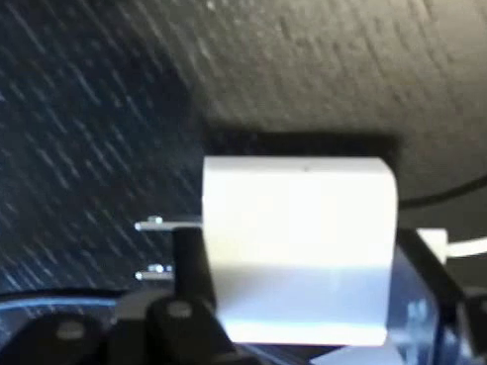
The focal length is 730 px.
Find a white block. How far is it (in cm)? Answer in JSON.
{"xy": [301, 204], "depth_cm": 15.8}
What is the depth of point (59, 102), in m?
0.182
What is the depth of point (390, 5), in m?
0.171
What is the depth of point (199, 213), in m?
0.194
